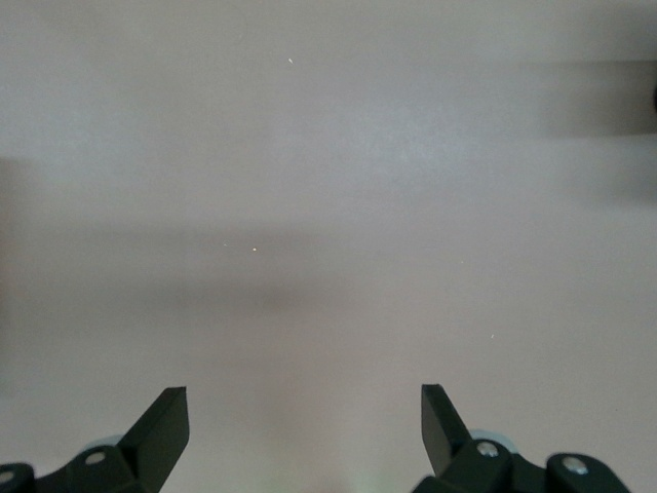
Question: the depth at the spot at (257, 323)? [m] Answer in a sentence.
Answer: The camera sees the spot at (257, 323) at a depth of 0.619m.

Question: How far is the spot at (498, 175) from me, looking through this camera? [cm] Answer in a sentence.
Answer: The depth of the spot at (498, 175) is 57.3cm.

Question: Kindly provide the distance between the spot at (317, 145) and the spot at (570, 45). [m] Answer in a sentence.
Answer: The Euclidean distance from the spot at (317, 145) to the spot at (570, 45) measures 0.372m.

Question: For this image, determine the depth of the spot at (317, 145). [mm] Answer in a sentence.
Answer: The spot at (317, 145) is at a depth of 572mm.

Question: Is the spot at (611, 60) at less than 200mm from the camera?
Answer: no

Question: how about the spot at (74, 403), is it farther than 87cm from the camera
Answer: no

